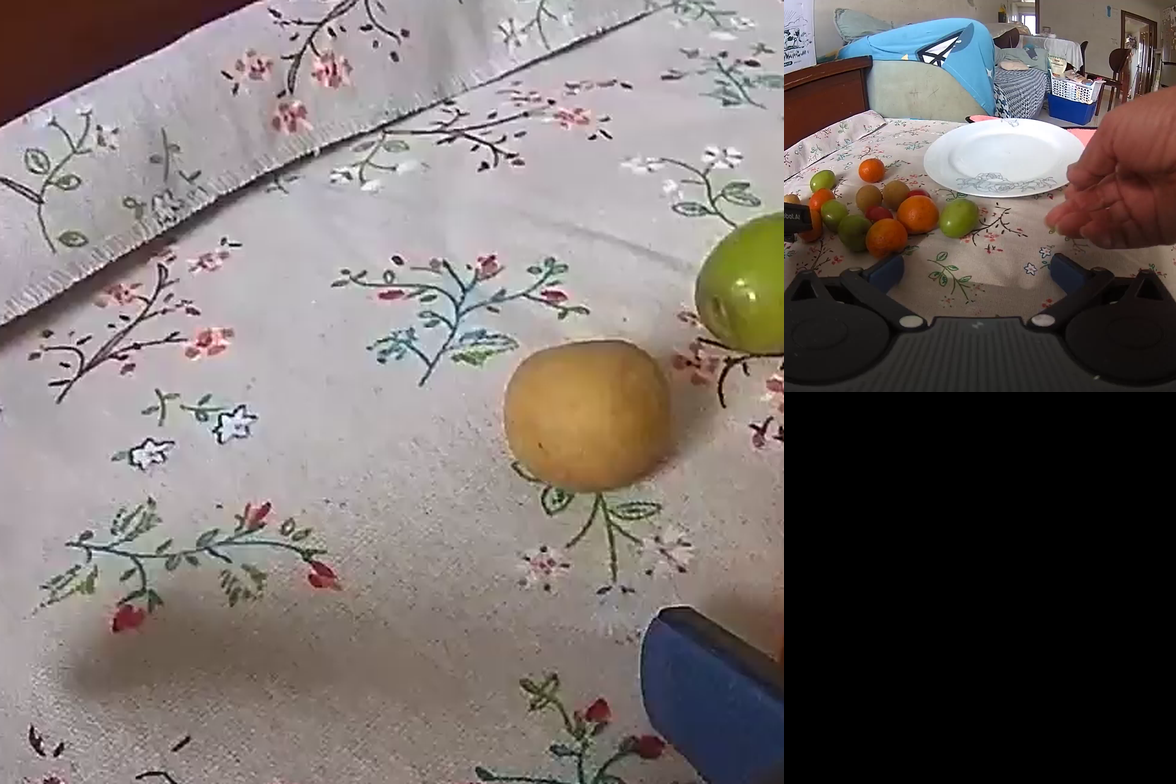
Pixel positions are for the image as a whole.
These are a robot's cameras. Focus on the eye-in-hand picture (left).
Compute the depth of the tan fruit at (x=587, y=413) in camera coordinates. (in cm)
16.8 cm

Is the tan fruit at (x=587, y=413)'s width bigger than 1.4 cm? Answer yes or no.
Yes

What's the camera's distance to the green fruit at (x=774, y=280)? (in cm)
18.3 cm

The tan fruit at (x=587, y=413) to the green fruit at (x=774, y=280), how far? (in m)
0.052 m

